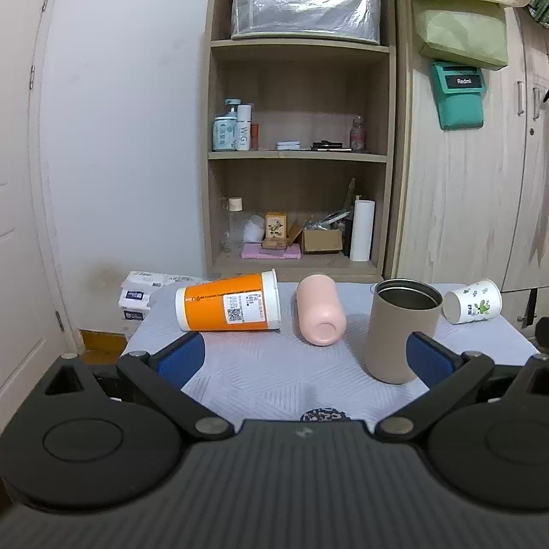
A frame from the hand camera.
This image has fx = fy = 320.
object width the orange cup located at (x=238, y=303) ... 68 mm.
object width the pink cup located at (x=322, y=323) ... 56 mm.
